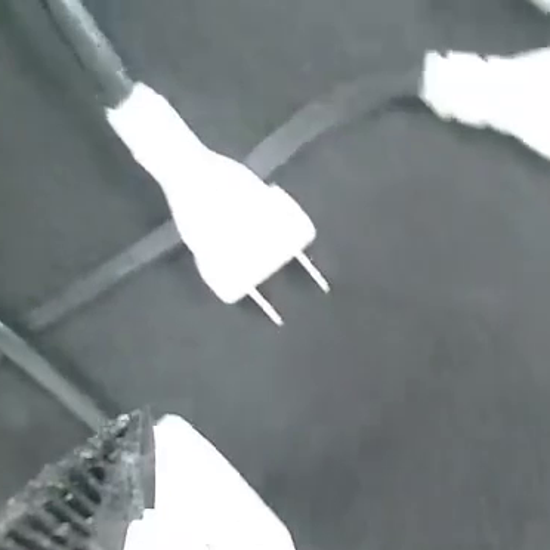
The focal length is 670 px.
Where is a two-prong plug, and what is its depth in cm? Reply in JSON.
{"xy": [223, 222], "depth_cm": 14.1}
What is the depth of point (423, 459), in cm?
17.5
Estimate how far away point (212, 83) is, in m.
0.14
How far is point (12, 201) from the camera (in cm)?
14.4
